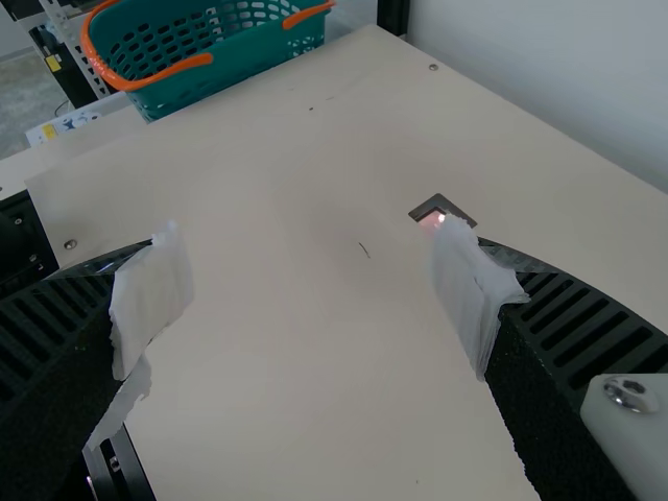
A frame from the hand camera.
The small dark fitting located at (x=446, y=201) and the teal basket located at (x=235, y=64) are 38.6 cm apart.
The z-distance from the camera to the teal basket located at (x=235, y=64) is 61.7 cm.
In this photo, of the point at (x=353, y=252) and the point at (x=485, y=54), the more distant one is the point at (x=485, y=54).
